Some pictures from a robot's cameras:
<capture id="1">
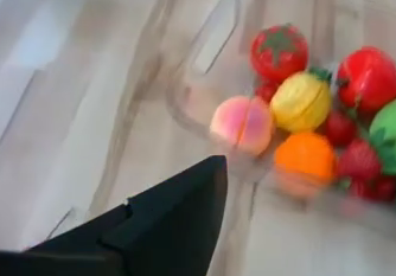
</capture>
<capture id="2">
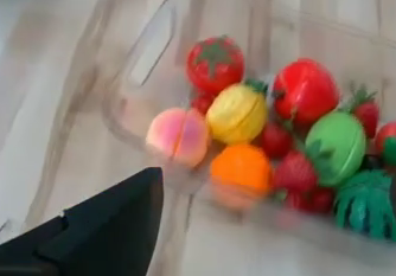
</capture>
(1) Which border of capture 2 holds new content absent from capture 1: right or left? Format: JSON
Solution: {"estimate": "right"}
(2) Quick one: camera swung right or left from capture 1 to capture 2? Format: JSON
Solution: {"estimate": "right"}
